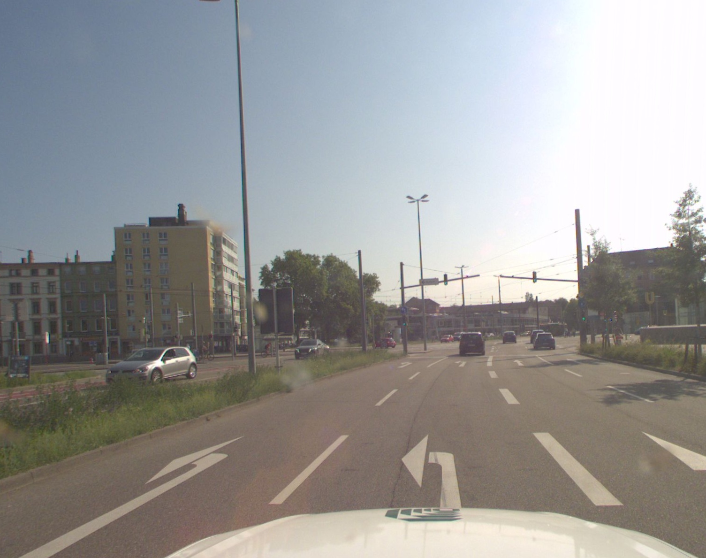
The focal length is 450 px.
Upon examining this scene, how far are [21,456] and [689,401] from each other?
11506 millimetres

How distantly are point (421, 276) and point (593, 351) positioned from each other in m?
18.9

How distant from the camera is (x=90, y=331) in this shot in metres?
86.1

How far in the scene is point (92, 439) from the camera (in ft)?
21.5

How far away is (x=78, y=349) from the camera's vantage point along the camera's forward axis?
8567cm

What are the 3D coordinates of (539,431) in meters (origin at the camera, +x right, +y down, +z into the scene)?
(2.97, 2.35, 6.64)

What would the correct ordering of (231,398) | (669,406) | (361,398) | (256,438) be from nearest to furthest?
1. (256,438)
2. (669,406)
3. (231,398)
4. (361,398)

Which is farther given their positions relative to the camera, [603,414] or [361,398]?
[361,398]

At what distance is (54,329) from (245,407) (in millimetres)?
89867

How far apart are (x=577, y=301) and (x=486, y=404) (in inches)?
1068

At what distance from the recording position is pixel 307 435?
7200 millimetres

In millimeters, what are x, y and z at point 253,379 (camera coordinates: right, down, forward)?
(-2478, 2594, 12037)

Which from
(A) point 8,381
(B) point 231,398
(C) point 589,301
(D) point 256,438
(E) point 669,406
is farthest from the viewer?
(C) point 589,301

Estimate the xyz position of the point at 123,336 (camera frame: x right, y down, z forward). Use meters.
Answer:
(-39.38, 10.44, 85.77)

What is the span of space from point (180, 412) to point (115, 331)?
86128mm

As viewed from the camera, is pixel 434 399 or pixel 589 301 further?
pixel 589 301

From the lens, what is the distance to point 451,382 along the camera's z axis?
14.0 meters

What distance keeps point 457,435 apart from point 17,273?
99291 mm

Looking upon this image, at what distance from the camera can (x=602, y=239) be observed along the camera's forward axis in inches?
997

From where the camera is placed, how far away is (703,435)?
18.9 ft

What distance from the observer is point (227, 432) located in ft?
25.5

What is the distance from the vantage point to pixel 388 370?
20365mm

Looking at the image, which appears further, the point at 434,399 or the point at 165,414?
the point at 434,399
